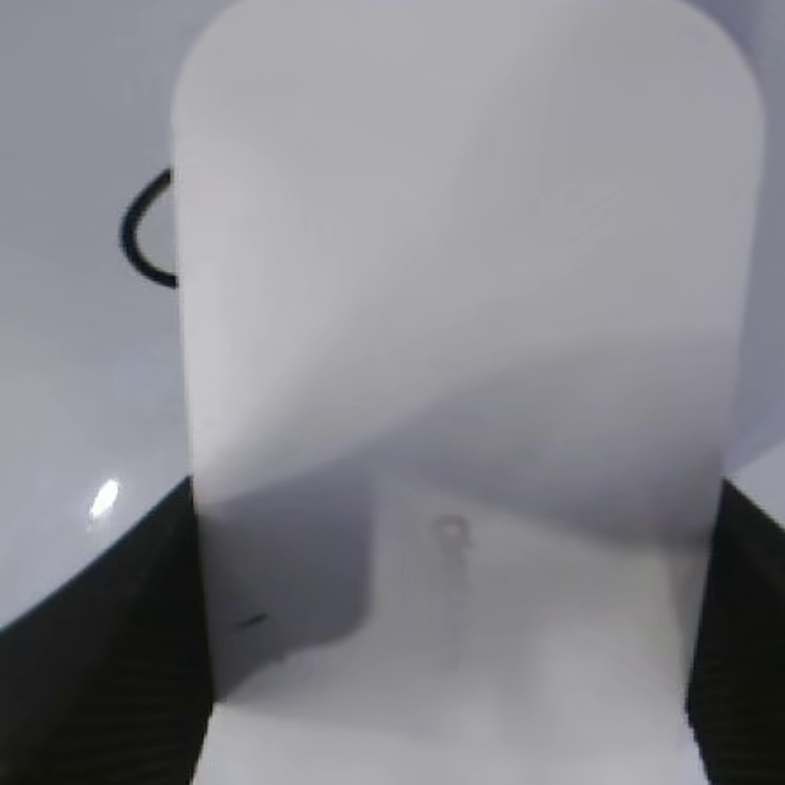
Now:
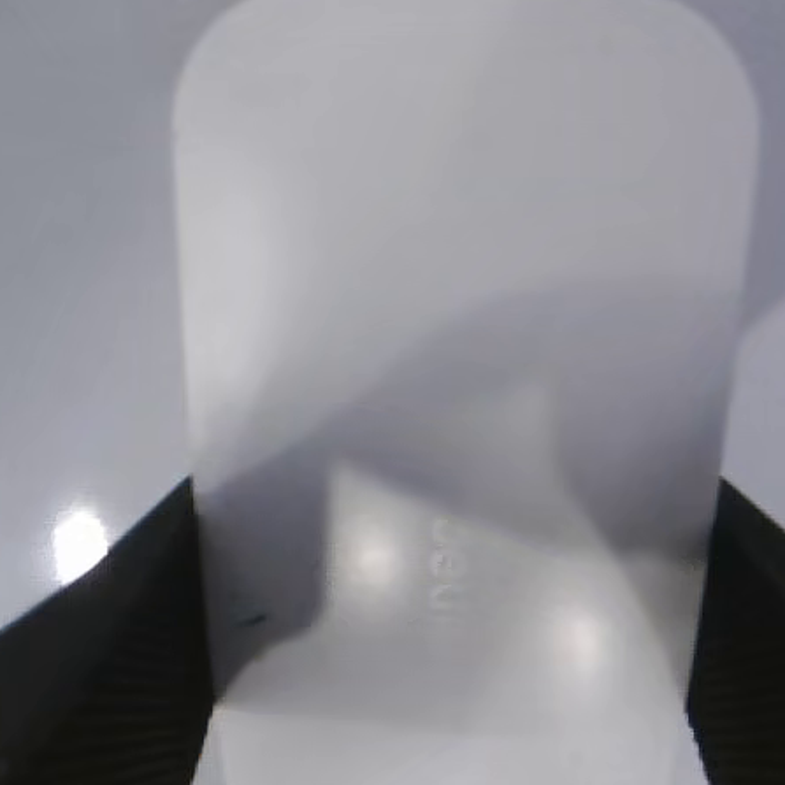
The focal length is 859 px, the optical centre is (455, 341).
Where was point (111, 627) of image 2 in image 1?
on the gripper
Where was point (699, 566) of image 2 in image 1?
on the gripper
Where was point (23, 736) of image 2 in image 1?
on the gripper
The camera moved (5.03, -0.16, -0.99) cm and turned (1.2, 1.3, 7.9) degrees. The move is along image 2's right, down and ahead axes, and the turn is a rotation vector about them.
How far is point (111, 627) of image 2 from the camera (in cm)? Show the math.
Same point in image 1: it moves with the camera, so can't triangulate
Depth ~ 8.0 cm
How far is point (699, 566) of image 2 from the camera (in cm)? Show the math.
Same point in image 1: it moves with the camera, so can't triangulate
Depth ~ 10.2 cm
